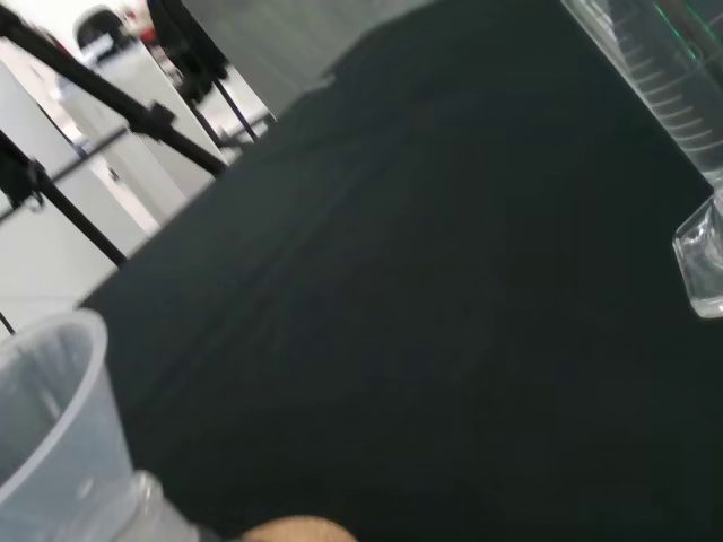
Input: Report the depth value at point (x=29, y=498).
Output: 5.0 in
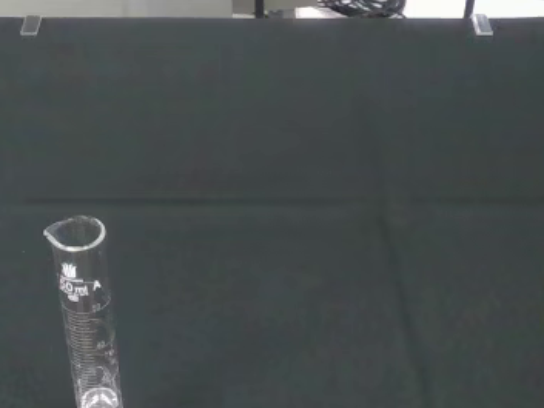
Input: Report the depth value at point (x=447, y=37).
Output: 41.1 in
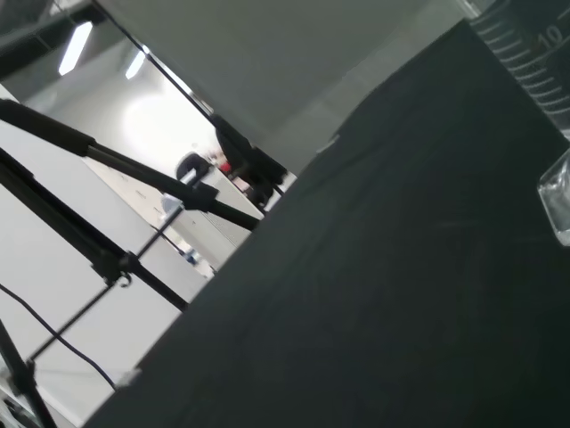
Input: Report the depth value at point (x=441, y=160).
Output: 13.5 in
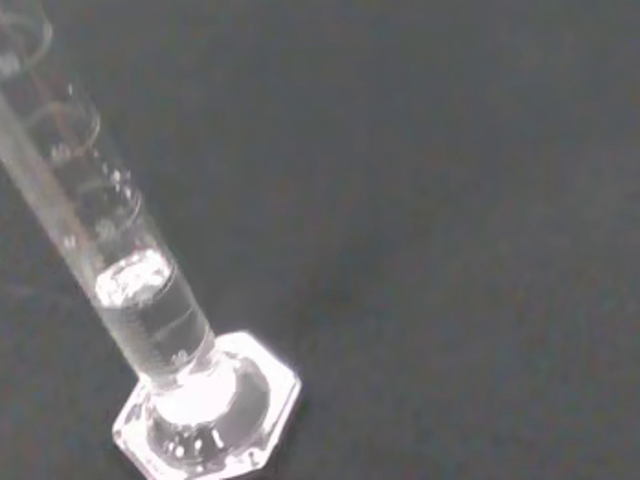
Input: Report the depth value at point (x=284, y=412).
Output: 14.4 in
